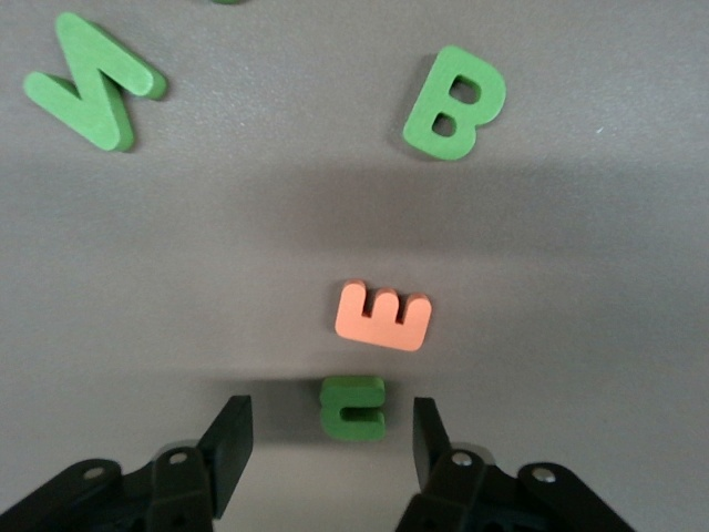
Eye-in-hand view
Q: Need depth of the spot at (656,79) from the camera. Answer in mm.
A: 138
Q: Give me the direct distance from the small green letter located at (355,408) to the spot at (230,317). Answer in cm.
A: 6
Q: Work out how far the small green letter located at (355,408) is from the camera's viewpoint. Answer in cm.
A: 17
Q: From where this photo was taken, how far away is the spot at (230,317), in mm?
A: 158
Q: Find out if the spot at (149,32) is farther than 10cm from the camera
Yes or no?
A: yes
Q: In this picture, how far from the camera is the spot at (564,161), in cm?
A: 14
